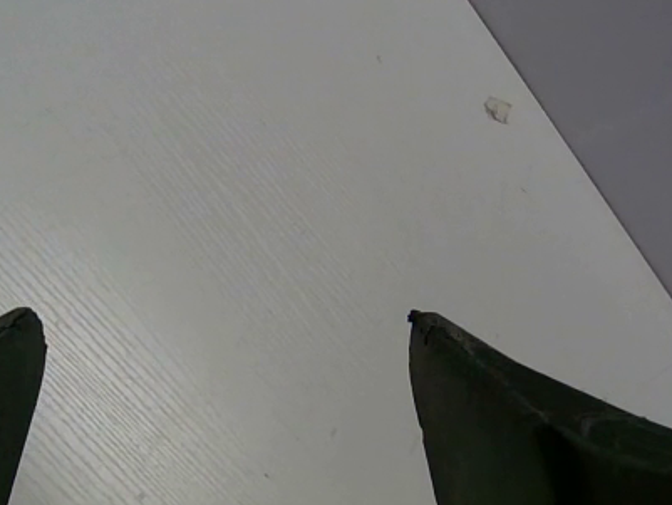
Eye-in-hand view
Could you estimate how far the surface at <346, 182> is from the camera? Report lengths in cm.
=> 45.2 centimetres
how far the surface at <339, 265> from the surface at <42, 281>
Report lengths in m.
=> 0.189 metres
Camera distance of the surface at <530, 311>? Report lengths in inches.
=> 20.9 inches
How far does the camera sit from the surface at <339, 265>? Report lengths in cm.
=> 43.4 centimetres
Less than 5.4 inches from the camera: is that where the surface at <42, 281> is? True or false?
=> False
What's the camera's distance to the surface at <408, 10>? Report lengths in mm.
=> 524 millimetres
